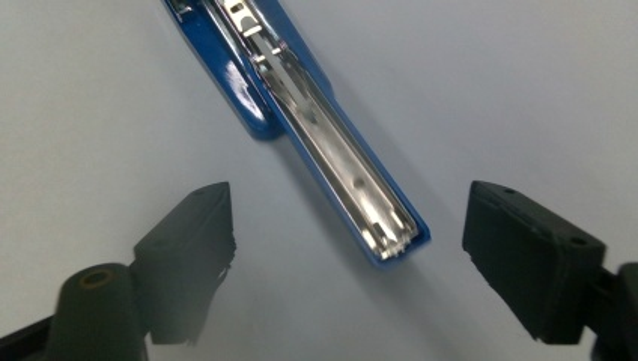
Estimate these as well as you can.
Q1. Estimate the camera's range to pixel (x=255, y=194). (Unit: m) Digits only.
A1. 0.160

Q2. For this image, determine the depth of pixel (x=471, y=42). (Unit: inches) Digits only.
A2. 7.1

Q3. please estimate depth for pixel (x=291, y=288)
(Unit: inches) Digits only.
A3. 5.8

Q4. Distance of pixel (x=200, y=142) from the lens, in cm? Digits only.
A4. 17.0

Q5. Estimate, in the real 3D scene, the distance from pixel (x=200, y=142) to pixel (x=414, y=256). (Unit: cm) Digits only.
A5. 12.0

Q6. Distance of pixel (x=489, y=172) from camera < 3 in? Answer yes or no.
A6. no

